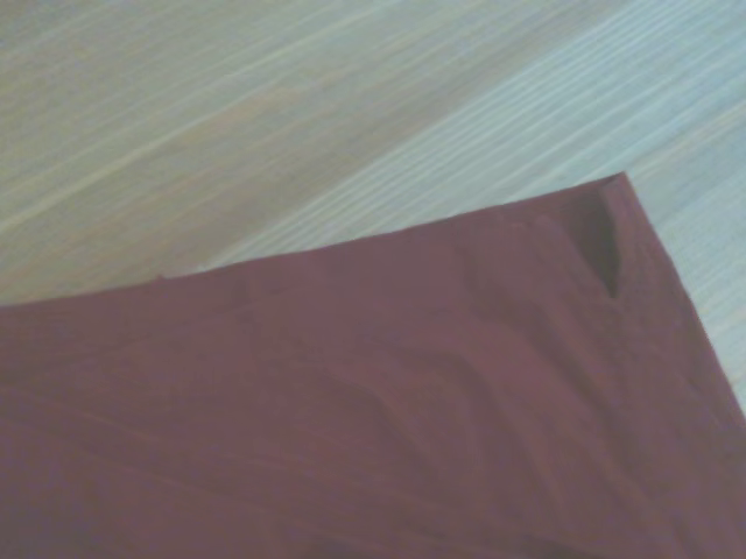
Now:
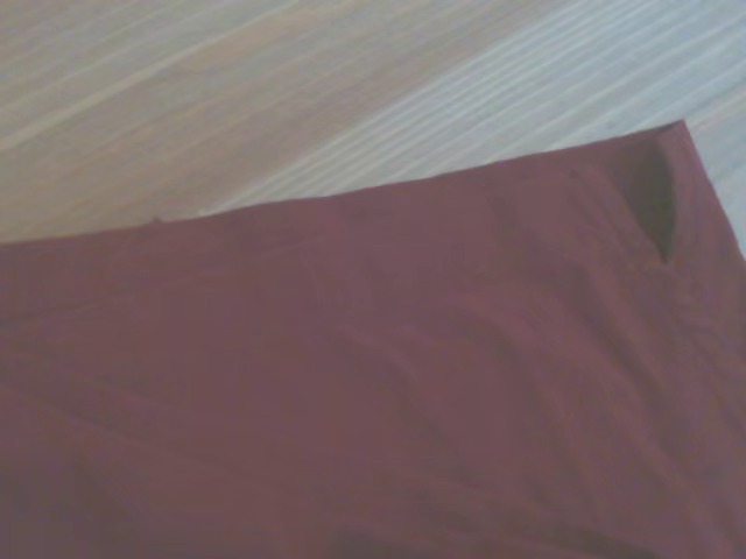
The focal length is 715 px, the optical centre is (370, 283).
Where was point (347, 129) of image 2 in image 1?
[326, 191]
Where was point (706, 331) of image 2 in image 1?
[653, 359]
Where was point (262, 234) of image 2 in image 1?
[253, 286]
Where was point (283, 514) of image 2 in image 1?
[277, 536]
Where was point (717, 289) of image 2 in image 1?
[661, 321]
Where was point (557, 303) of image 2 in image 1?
[517, 338]
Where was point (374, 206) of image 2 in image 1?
[351, 258]
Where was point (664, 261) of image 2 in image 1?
[613, 297]
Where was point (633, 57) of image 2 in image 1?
[579, 116]
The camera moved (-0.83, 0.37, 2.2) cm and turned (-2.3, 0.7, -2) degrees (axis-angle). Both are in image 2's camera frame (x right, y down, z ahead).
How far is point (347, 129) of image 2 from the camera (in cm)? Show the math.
Match in image 1: (326, 191)
Lens distortion: small
Corrected for the turn = (326, 191) rotated by (2.3, -0.7, 2) degrees = (321, 160)
Disparity in y = 160 - 129 = 31 px
Pixels from centre = 160 - 283 = -123 px
Depth = (focal length × move down - pixels from centre × move ahead) / disparity = (715 × 0.37 - (-123) × 2.2) / 31 = (264.55 - (-270.6)) / 31 = 535.15 / 31 = 17.3 cm
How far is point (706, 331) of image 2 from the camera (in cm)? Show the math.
Match in image 1: (653, 359)
Lens distortion: small
Corrected for the turn = (653, 359) rotated by (2.3, -0.7, 2) degrees = (640, 339)
Disparity in x = 640 - 706 = -66 px
Pixels from centre = 640 - 370 = 270 px
Depth = (focal length × move right - pixels from centre × move ahead) / disparity = (715 × (-0.83) - 270 × 2.2) / (-66) = (-593.45 - 594) / (-66) = -1187.45 / (-66) = 18.0 cm
